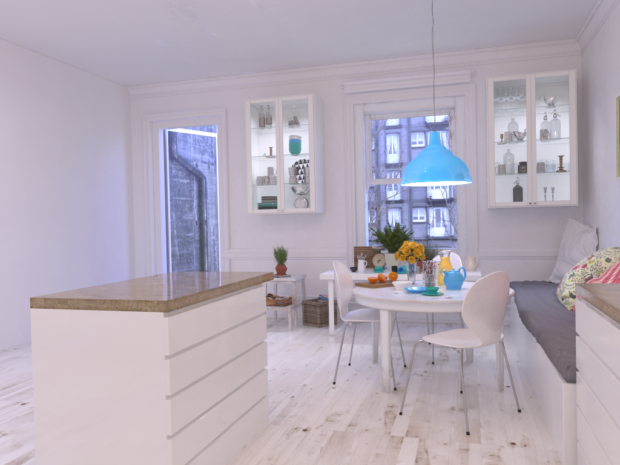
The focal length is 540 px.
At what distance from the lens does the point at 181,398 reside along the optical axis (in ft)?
7.05

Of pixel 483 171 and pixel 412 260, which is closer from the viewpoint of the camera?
pixel 412 260

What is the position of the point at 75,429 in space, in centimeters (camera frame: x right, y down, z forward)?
(-96, 81, 220)

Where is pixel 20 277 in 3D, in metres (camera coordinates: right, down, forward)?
(-2.83, 0.44, 5.25)

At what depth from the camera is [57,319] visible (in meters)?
2.21

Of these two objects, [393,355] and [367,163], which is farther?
[367,163]

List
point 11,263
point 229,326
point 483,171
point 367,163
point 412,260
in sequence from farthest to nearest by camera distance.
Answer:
point 367,163, point 483,171, point 11,263, point 412,260, point 229,326

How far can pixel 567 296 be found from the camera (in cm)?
375

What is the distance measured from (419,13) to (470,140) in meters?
1.64

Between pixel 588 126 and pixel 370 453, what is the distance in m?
4.14

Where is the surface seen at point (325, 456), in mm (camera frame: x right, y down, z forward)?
(75, 1081, 2595)

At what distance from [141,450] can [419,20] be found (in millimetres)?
4238

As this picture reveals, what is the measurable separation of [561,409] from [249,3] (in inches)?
146

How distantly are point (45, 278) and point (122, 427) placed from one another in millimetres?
3968

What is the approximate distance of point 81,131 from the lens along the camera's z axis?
6.10 meters

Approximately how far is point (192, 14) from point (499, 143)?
3144mm

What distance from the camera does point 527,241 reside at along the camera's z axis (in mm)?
5672

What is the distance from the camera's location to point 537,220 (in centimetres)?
564

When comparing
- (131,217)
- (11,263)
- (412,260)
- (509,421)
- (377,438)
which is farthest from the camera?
(131,217)

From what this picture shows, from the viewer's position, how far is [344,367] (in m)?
4.15

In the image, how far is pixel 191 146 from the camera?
7441 millimetres

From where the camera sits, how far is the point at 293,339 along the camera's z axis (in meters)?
5.21
